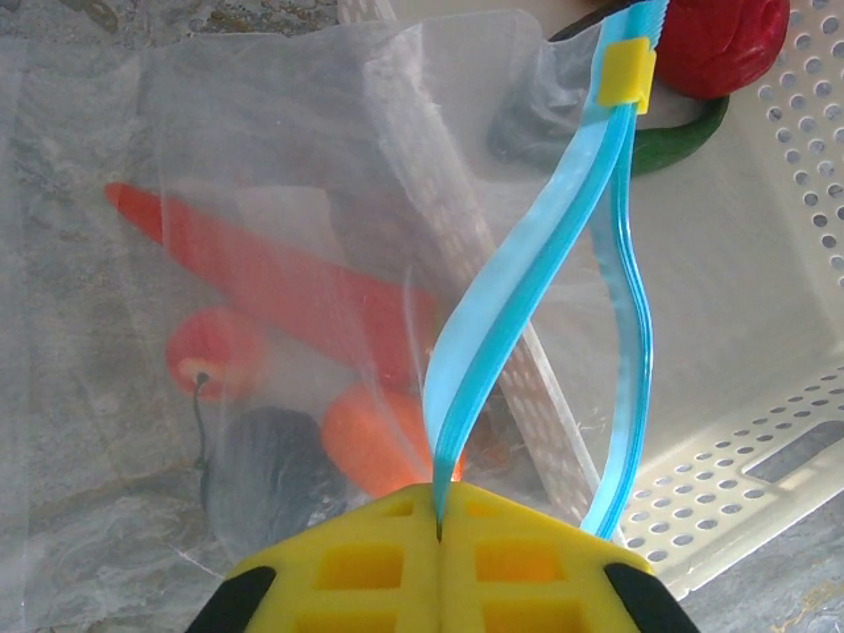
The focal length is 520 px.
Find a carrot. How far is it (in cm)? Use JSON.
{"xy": [265, 271], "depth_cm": 26.5}
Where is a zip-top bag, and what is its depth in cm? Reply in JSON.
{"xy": [252, 158], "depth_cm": 26.9}
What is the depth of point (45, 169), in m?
0.245
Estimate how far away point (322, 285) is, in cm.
27.1
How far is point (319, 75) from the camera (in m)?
0.281
